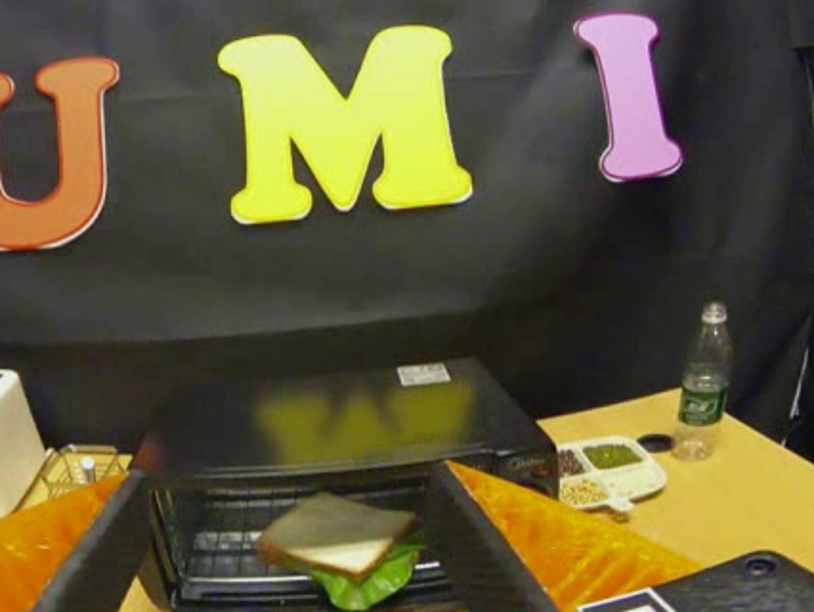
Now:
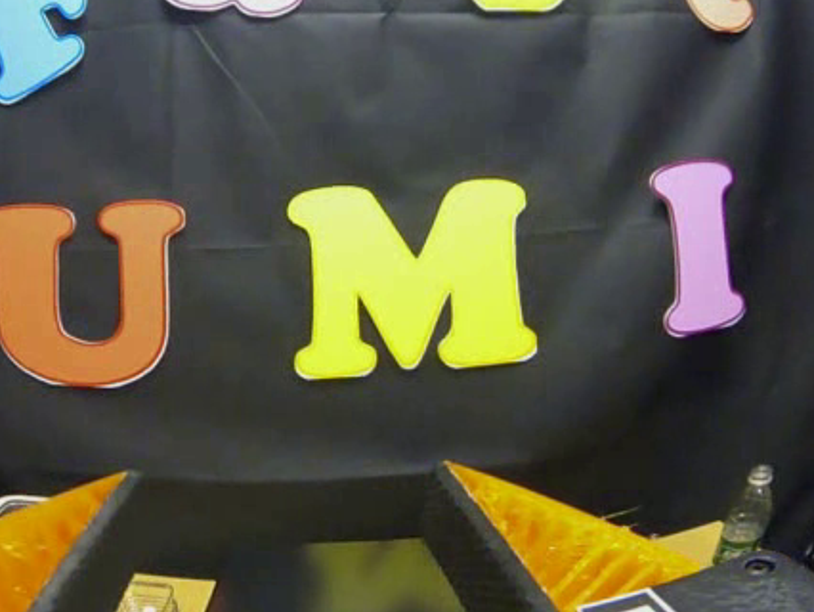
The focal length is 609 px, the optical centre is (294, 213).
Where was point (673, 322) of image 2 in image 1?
[610, 167]
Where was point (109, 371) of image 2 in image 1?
[50, 230]
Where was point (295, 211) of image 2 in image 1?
[225, 60]
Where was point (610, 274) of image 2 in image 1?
[540, 116]
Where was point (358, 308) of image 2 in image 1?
[291, 151]
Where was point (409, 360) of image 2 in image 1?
[345, 201]
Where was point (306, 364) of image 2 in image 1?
[243, 208]
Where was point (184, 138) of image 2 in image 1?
[117, 2]
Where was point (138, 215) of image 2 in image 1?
[74, 72]
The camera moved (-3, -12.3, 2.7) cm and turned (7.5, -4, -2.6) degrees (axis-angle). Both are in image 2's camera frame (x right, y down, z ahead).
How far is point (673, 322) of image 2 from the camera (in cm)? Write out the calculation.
In image 1: (610, 167)
Lens distortion: too large to triangulate
Estimated depth ≈ 72.5 cm
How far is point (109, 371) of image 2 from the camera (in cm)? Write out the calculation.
In image 1: (50, 230)
Lens distortion: too large to triangulate
Estimated depth ≈ 76.0 cm
